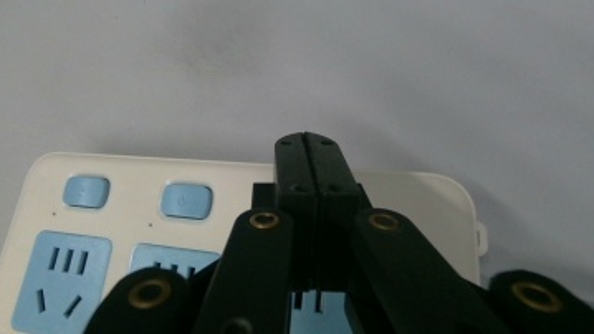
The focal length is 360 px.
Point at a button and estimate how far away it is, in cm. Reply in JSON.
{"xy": [187, 197], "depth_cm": 12.7}
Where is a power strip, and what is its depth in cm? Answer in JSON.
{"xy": [118, 214], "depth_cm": 13.1}
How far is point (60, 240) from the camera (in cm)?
13.3
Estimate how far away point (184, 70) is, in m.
0.180
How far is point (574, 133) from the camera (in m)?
0.127
